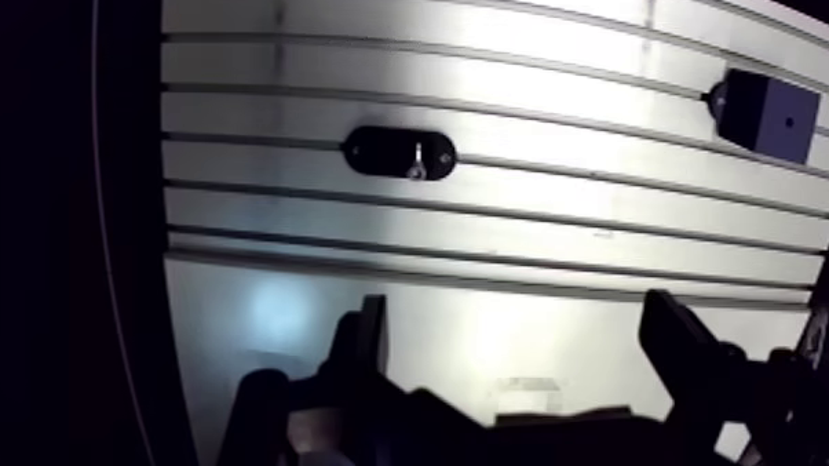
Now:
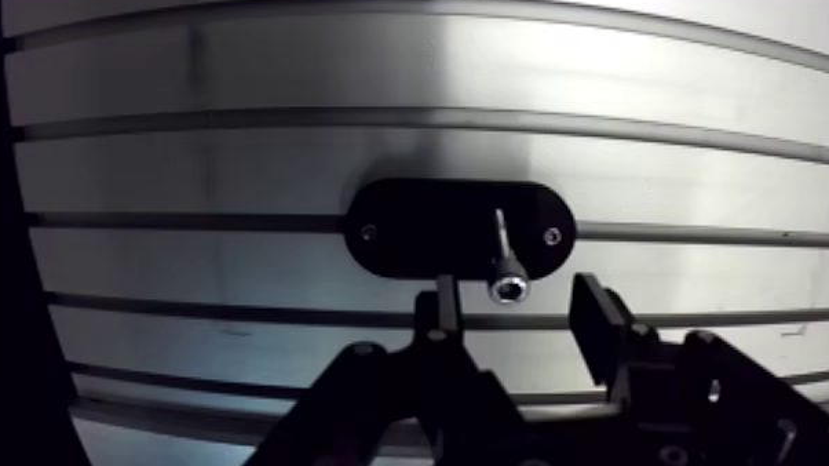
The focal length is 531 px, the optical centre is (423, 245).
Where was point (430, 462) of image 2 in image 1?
[379, 286]
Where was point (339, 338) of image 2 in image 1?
[336, 208]
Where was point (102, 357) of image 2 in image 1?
[192, 220]
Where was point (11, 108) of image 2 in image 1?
[162, 72]
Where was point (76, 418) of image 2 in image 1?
[166, 259]
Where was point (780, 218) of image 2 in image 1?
[586, 162]
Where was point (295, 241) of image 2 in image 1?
[318, 154]
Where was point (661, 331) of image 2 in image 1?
[512, 221]
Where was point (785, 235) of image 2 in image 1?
[593, 173]
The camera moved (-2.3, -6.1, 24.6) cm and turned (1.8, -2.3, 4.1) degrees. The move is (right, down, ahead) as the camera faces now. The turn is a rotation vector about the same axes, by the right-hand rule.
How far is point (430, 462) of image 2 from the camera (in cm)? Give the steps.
In image 1: (379, 286)
Lens distortion: too large to triangulate
Estimated depth: about 27.8 cm
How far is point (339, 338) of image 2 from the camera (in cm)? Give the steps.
In image 1: (336, 208)
Lens distortion: small
Without the rotation = (336, 208) rotated by (-1.8, 2.3, -4.1) degrees = (356, 230)
Disparity in y = 230 - 338 = -108 px
Pixels from centre = 230 - 245 = -15 px
Depth = (focal length * move down - pixels from centre * move ahead) / disparity = (531 * (-6.1) - (-15) * 24.6) / (-108) = (-3239.1 - (-369)) / (-108) = -2870.1 / (-108) = 26.6 cm
